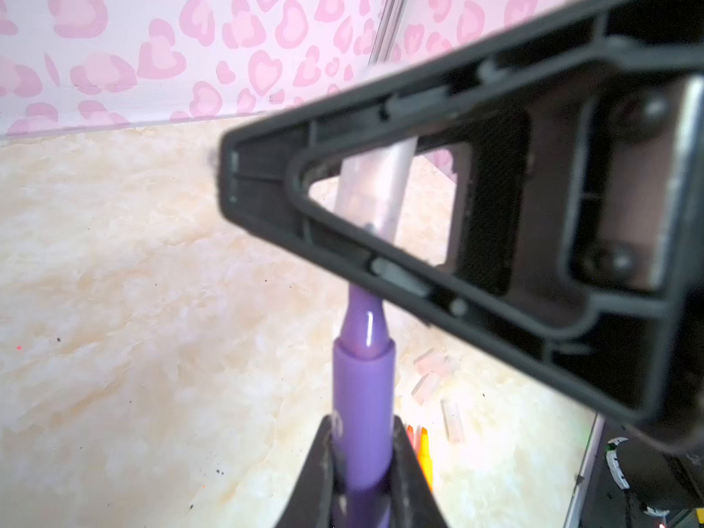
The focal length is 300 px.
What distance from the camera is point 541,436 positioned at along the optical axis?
1.123 ft

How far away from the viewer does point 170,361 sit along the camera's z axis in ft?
0.918

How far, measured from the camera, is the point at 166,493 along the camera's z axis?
0.225 m

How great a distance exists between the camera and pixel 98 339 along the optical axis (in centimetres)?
27.3

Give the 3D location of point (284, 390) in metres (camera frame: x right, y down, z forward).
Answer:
(-0.066, 0.116, 0.293)

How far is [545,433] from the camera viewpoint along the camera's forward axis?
13.61 inches

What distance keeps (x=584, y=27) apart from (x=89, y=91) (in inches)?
23.22

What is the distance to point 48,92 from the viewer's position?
400 millimetres

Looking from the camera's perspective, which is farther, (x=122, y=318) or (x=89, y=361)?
(x=122, y=318)

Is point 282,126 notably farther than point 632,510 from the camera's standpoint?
No

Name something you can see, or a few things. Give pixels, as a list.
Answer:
- purple pen (362,388)

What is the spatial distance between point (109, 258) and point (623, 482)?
1.970ft

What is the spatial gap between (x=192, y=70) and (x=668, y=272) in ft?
2.040

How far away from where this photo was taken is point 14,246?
301 millimetres

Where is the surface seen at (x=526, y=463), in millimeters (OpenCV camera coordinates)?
(191, 204, 318)

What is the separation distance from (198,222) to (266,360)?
0.642 ft

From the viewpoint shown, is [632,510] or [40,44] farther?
[40,44]

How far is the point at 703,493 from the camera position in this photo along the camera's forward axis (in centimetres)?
25.3
